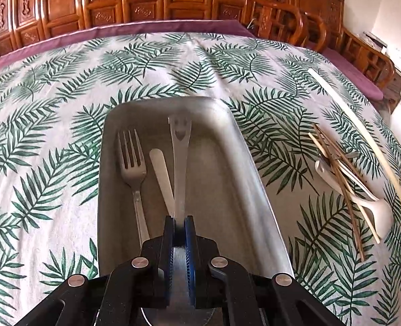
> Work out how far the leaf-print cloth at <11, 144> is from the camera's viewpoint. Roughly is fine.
21 centimetres.
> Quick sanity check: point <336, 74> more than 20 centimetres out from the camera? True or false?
True.
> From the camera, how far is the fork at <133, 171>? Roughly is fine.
19 centimetres.
